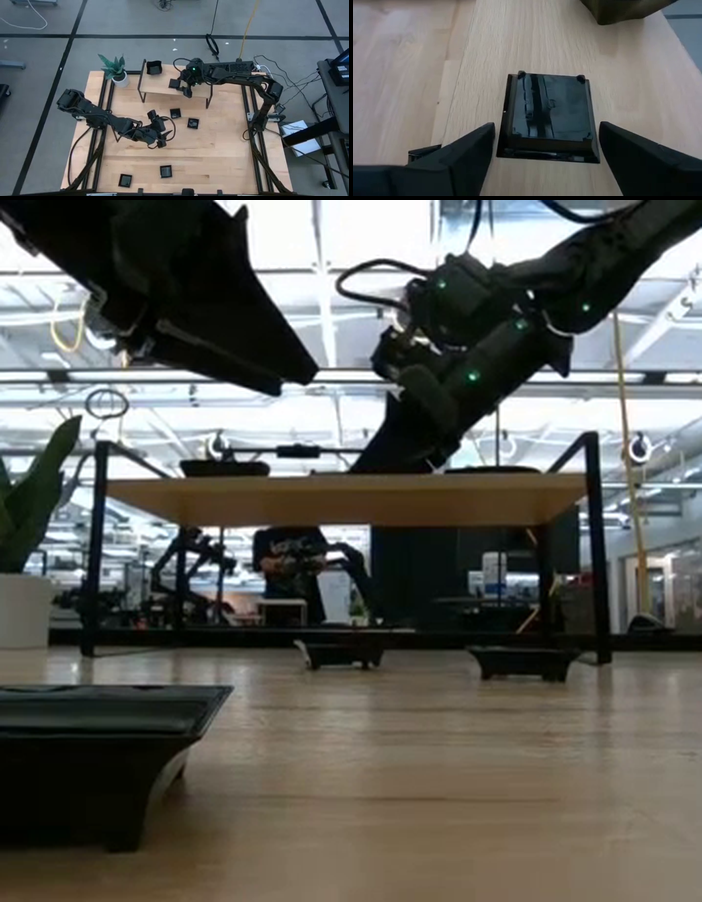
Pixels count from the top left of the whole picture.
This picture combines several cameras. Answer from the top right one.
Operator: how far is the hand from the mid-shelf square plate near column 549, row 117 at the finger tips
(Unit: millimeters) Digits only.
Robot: 10
